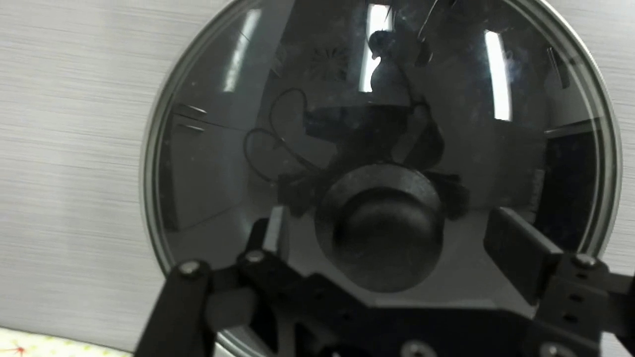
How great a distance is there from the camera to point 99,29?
0.29m

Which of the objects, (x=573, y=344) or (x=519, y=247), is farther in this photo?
(x=519, y=247)

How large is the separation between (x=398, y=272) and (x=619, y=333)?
0.07 meters

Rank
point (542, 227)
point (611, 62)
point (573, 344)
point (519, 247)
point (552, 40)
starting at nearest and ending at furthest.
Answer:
point (573, 344), point (519, 247), point (552, 40), point (542, 227), point (611, 62)

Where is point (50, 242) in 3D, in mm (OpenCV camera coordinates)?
(-249, 58, 339)

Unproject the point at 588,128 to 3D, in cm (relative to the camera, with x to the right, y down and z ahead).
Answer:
(13.3, -2.5, 18.0)

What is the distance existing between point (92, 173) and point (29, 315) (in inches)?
6.73

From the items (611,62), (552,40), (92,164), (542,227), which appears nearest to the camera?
(552,40)

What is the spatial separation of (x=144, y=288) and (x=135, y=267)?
2.3 cm

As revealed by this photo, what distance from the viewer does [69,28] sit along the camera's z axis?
288 mm

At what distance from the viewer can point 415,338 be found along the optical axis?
3.11 inches

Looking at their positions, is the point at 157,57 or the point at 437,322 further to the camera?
the point at 157,57

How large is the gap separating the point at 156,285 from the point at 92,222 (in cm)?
8.2

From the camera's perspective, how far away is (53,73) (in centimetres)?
29.8

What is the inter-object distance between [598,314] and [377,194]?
3.14 inches

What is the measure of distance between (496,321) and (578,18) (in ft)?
0.93

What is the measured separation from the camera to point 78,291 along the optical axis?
352 millimetres

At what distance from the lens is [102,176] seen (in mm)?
320

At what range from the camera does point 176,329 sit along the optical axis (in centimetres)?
8.7

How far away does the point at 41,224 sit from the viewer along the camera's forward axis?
13.18 inches

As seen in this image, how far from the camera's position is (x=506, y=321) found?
0.09 metres

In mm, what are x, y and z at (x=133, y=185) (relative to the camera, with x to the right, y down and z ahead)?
(-163, 5, 321)
